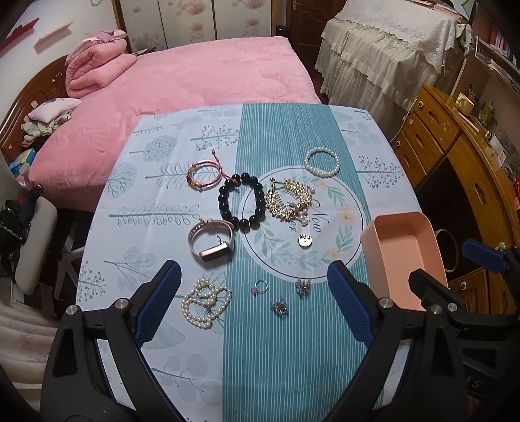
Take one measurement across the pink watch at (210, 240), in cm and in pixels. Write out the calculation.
Actual size ~ 6.0 cm
Edge pixels: (210, 218), (210, 260)
Size in pixels = 260 - 218 = 42 px
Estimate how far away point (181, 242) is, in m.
0.29
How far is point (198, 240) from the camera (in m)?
0.29
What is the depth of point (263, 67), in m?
0.92
